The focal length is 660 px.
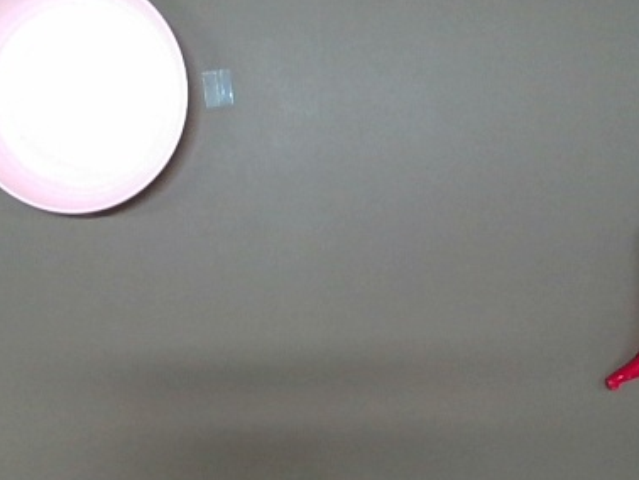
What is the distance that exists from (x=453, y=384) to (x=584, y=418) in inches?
4.75

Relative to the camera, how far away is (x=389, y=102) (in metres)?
0.574

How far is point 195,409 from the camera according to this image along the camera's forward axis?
0.577 meters

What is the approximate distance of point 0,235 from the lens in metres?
0.566

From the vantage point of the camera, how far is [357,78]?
57.2 centimetres

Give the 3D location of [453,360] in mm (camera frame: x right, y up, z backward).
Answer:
(118, -108, -584)

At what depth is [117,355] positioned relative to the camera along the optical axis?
573mm

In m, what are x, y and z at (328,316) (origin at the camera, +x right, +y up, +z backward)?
(0.008, -0.069, -0.578)

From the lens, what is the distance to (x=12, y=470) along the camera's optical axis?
574mm

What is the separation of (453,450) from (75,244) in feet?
1.267

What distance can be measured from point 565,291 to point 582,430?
12.7 centimetres

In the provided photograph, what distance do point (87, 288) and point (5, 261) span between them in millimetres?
77

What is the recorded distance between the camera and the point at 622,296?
588 millimetres

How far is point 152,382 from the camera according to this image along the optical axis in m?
0.575

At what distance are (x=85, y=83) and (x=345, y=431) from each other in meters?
0.380

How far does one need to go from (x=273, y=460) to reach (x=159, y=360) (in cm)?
13.7

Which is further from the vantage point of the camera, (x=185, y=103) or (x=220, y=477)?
(x=220, y=477)

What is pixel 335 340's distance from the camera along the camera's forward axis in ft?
1.901

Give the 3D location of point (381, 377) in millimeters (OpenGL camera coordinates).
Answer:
(54, -123, -582)

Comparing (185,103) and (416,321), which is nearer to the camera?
(185,103)
